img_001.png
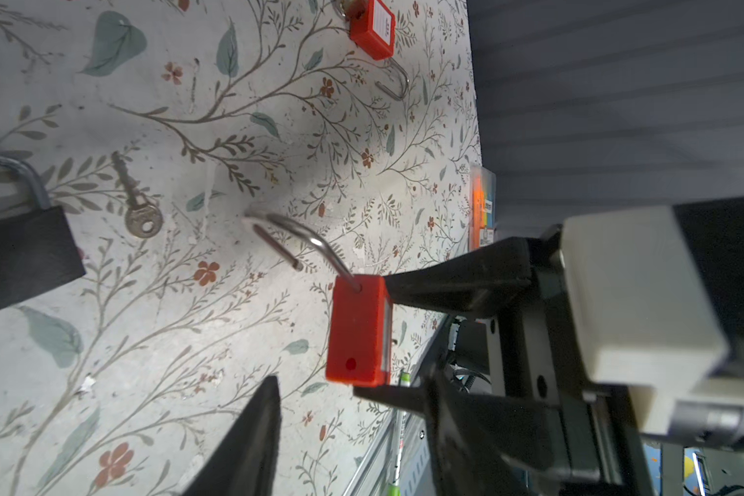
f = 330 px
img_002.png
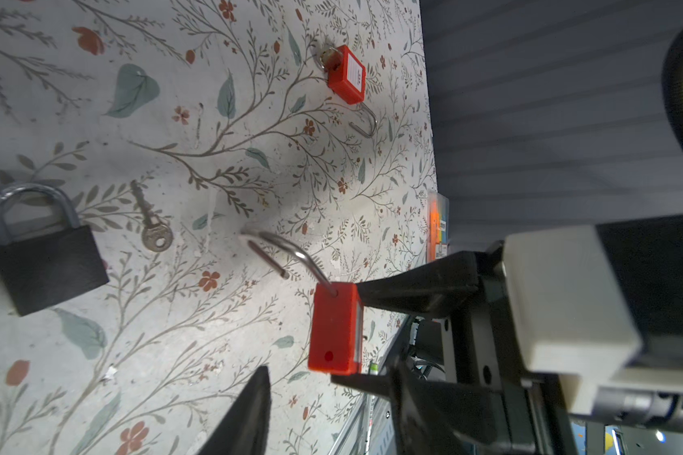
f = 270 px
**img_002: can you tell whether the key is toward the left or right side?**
left

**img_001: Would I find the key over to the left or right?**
left

